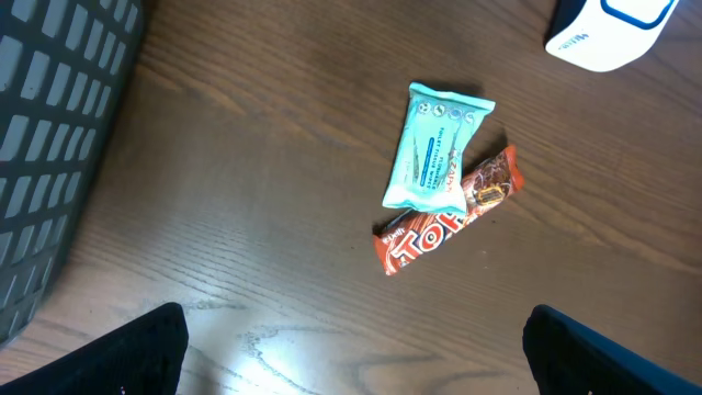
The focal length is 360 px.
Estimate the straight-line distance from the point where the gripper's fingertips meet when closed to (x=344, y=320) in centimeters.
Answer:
30.3

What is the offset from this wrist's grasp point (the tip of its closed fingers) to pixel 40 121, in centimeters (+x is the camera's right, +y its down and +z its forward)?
(-18.6, -8.0, 11.6)

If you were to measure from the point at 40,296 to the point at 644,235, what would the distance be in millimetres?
661

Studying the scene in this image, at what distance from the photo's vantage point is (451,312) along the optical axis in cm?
40.4

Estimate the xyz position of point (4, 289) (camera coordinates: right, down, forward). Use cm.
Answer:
(-24.1, 6.3, 24.5)

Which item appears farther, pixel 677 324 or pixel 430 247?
pixel 677 324

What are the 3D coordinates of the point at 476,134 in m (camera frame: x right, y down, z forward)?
(0.137, -0.071, 0.395)

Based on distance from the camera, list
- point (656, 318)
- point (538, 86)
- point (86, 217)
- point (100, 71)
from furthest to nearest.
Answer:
point (656, 318) → point (538, 86) → point (86, 217) → point (100, 71)

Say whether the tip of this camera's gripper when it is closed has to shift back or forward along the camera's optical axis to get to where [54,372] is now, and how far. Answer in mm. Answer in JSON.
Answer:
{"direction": "back", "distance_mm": 35}

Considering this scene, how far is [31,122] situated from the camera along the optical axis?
0.203 meters

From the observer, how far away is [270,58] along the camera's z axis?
34.9cm

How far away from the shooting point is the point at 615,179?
433 millimetres

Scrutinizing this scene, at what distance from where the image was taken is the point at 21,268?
0.255 m

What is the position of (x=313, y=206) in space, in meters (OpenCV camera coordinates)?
(-0.041, 0.009, 0.367)

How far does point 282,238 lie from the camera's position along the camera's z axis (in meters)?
0.364

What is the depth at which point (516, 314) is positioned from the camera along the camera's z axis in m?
0.420

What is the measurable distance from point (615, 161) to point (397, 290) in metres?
0.312

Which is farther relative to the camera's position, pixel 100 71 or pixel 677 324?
pixel 677 324

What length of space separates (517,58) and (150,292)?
1.506 ft

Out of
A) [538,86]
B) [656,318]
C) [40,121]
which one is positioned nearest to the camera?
[40,121]

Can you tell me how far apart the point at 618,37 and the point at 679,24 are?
16.8 cm

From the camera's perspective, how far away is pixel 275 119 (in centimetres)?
35.4

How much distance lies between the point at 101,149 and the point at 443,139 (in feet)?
1.062

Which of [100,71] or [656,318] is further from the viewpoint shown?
[656,318]

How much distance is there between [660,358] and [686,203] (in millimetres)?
205

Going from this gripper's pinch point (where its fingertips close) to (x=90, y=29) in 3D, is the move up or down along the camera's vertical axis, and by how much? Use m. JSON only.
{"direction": "up", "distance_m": 0.145}

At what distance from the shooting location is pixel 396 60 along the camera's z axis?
1.223 ft
